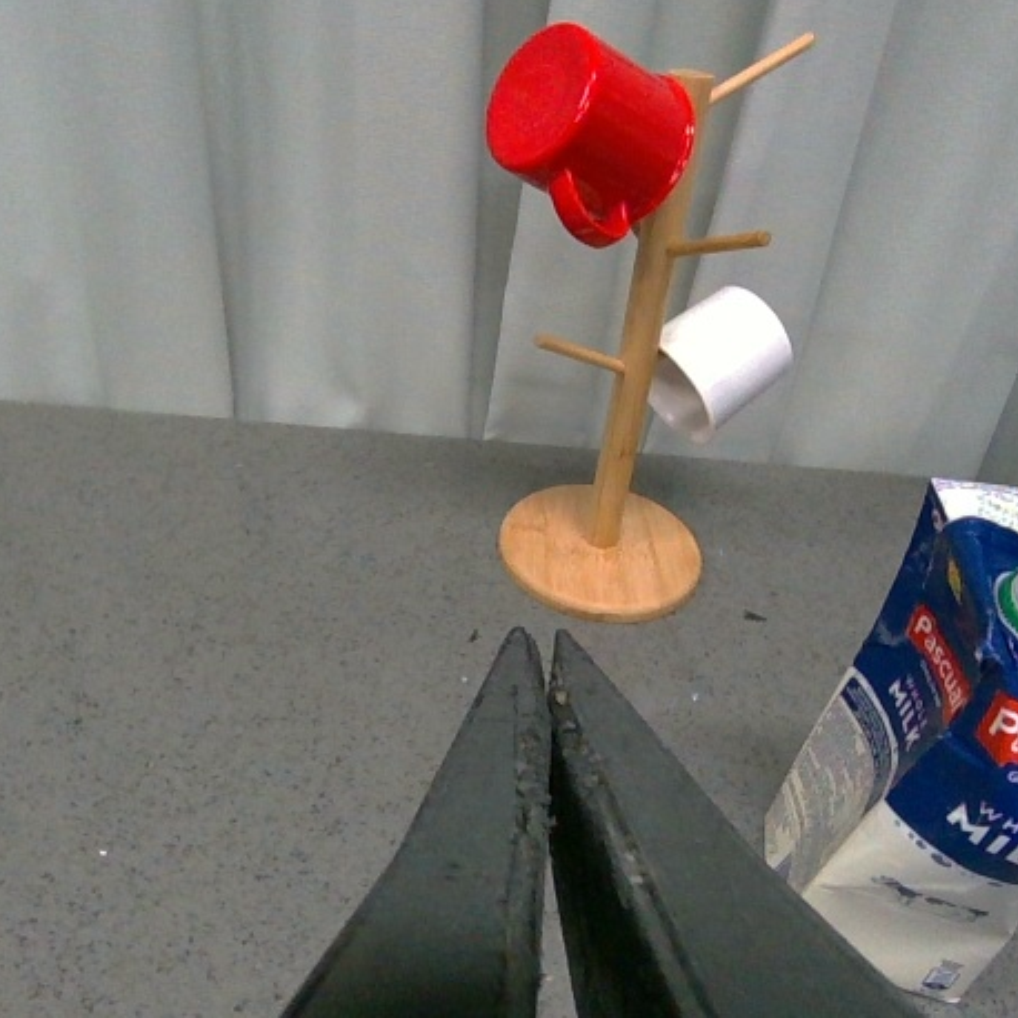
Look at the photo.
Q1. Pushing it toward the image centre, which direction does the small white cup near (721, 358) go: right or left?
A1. Left

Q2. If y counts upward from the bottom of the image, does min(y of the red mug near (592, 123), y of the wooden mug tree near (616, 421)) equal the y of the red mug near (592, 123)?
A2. No

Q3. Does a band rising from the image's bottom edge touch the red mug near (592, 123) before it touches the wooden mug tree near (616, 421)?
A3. No

